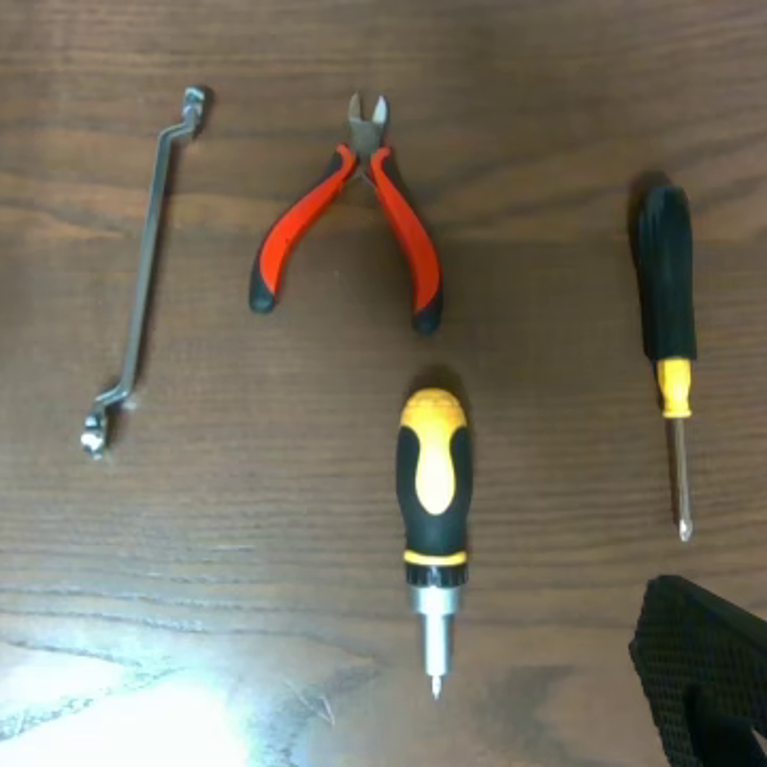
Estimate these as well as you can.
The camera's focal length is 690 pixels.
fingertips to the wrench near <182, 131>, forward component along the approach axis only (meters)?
0.253 m
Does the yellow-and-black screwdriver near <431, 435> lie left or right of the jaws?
right
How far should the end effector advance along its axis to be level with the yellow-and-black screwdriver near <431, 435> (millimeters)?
159 mm
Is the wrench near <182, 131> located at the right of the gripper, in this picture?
no
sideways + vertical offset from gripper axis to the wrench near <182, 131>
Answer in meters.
left 0.054 m, up 0.045 m
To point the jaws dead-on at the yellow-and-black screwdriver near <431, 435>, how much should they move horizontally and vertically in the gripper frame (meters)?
right 0.049 m, down 0.057 m
